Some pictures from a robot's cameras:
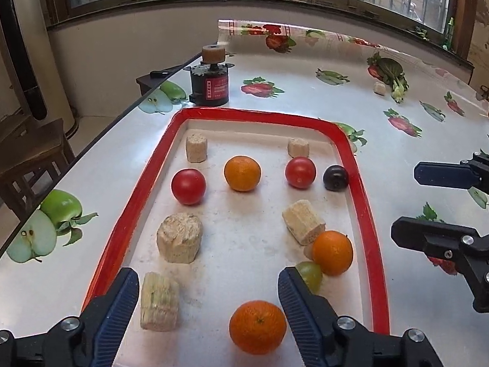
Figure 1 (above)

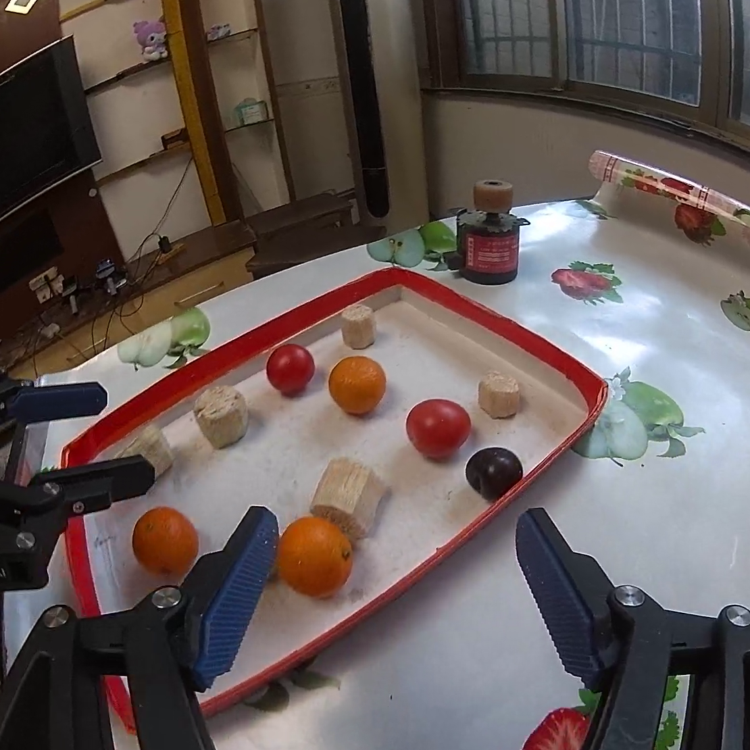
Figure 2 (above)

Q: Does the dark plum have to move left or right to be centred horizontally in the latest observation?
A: left
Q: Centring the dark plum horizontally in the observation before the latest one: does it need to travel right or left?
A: left
